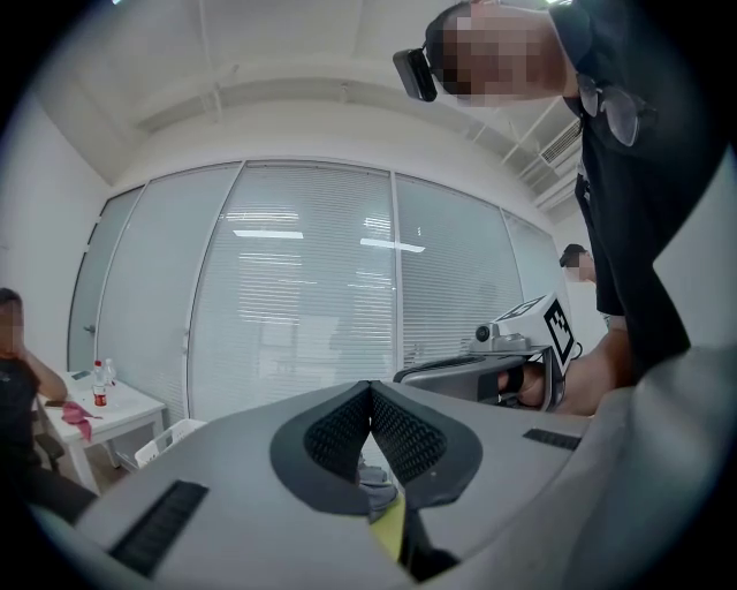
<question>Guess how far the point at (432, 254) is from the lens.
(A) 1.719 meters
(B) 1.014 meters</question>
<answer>B</answer>
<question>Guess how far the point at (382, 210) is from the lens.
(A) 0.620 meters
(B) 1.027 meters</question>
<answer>B</answer>
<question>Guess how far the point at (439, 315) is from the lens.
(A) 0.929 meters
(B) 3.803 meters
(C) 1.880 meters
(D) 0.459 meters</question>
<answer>A</answer>
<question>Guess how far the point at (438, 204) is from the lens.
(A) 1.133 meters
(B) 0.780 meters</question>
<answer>A</answer>
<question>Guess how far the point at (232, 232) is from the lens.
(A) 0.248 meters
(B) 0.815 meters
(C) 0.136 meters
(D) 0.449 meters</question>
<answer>B</answer>
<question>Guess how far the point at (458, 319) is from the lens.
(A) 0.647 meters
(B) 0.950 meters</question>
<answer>B</answer>
